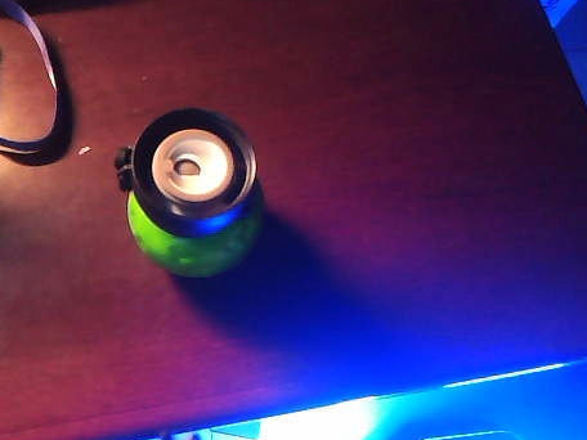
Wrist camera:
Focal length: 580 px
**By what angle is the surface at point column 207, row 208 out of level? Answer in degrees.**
~3°

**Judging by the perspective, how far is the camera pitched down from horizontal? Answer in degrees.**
~68°

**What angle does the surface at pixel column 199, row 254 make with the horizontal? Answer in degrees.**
~68°

